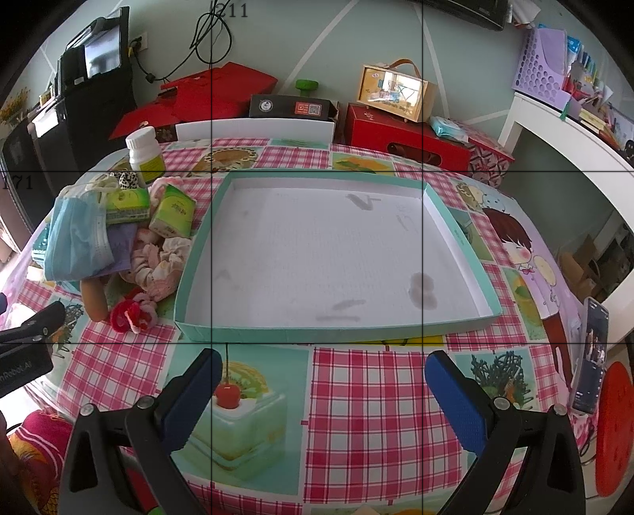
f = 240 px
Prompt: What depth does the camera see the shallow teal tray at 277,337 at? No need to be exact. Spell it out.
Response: Seven inches

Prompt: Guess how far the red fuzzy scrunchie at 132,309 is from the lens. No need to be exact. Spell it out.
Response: Six inches

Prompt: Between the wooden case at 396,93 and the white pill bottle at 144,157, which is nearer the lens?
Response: The white pill bottle

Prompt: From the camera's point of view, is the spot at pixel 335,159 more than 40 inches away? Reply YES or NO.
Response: NO

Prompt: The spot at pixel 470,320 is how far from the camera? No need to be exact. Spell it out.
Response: Seven inches

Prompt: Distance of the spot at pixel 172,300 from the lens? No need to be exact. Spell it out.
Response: Eight inches

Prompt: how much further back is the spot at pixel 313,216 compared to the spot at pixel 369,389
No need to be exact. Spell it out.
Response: Five inches

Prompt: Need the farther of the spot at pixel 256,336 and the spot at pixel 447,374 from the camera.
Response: The spot at pixel 256,336

